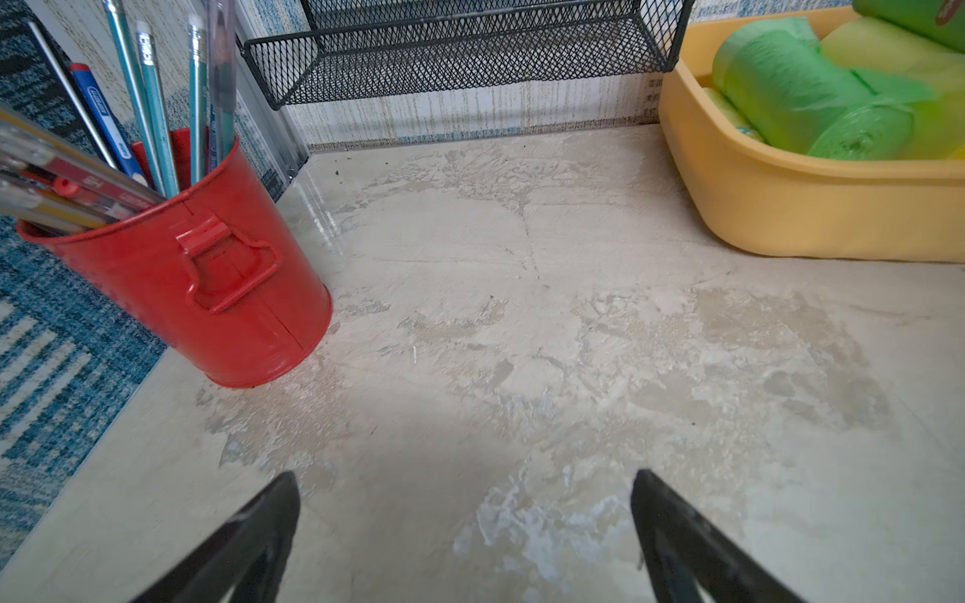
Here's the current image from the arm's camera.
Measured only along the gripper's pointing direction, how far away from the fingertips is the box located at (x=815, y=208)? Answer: 111 millimetres
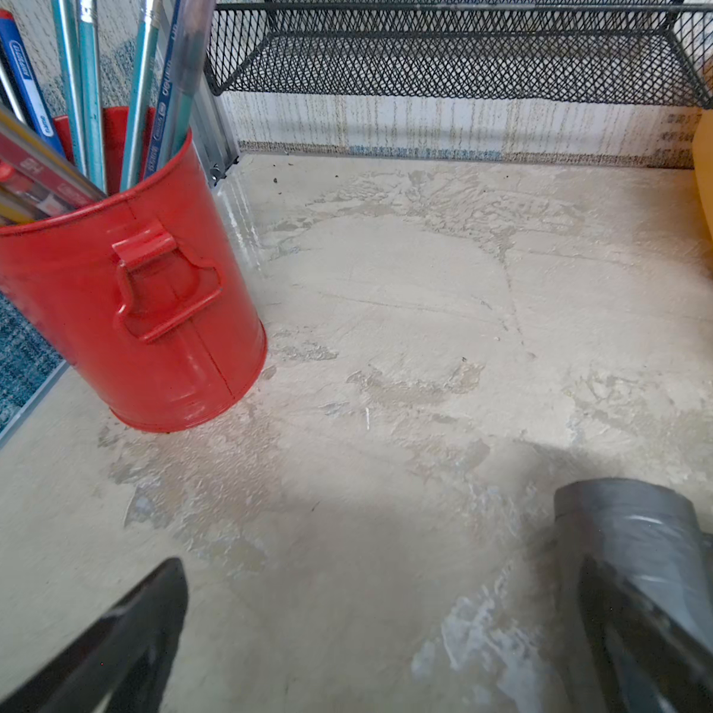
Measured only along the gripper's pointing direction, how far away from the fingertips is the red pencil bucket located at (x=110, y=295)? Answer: 69 millimetres
